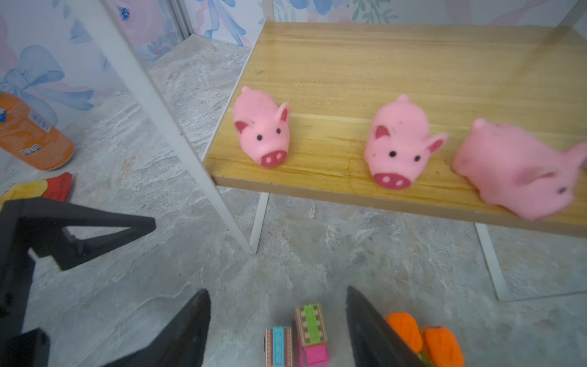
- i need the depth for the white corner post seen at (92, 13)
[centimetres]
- approx. 5.9 centimetres
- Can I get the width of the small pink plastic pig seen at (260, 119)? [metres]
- approx. 0.030 metres
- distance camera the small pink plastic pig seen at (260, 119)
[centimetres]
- approx. 11.3 centimetres
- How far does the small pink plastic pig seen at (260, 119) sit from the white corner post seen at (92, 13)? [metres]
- approx. 0.070 metres
